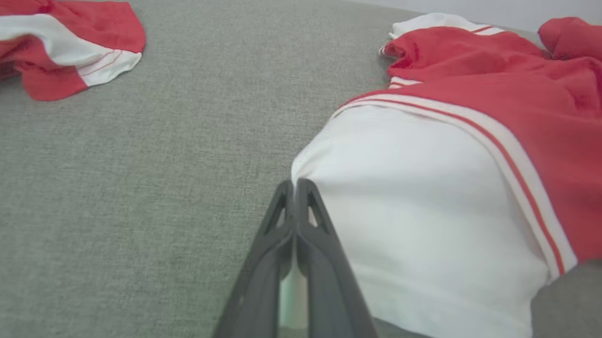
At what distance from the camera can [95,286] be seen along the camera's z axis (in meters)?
0.12

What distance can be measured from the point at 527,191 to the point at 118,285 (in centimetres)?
18.6

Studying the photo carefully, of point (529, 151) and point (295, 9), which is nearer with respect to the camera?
point (529, 151)

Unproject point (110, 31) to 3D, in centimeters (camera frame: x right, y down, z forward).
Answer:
(-13.6, -9.9, 20.7)

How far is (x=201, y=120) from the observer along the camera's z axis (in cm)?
17.7

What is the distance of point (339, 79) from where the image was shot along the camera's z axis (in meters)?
0.22

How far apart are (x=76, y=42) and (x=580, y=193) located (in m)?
0.30

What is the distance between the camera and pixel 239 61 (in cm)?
22.1

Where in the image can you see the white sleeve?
(424, 212)

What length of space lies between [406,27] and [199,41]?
0.601ft

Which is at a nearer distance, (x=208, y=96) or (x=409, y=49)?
(x=208, y=96)

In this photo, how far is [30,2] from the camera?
21.4cm

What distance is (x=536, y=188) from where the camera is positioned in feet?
0.45

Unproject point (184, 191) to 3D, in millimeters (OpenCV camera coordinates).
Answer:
(-59, 11, 147)

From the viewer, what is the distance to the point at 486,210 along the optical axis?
13.4 centimetres

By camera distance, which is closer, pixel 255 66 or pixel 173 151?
pixel 173 151

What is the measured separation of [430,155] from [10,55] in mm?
233

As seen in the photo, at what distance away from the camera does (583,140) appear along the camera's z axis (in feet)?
0.51
